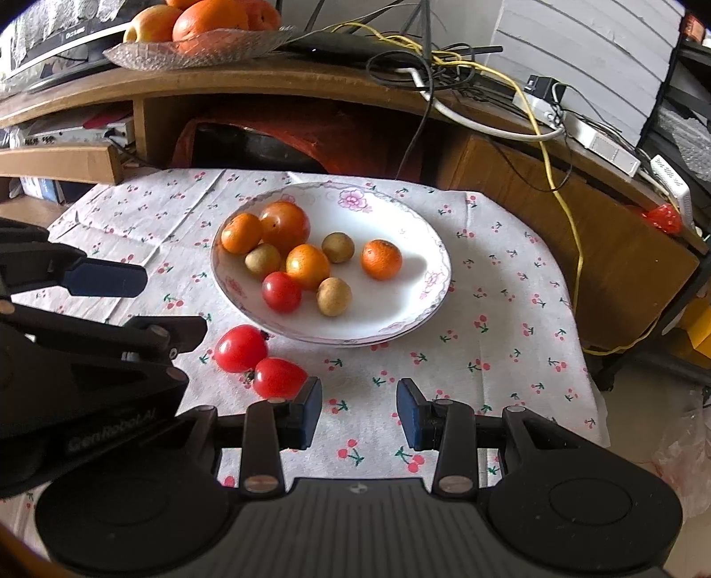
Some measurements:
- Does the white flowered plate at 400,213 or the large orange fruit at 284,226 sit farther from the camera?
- Comparing the white flowered plate at 400,213 with the large orange fruit at 284,226, the object at greater depth is the white flowered plate.
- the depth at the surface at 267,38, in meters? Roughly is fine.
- The surface at 267,38 sits 0.26 meters from the camera.
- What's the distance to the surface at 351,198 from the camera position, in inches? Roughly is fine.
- The z-distance from the camera to the surface at 351,198 is 12 inches.
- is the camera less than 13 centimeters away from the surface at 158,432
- yes
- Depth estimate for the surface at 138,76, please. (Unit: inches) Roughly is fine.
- The camera sees the surface at 138,76 at a depth of 10 inches.
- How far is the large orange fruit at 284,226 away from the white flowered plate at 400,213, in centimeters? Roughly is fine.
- The Euclidean distance from the large orange fruit at 284,226 to the white flowered plate at 400,213 measures 11 centimeters.
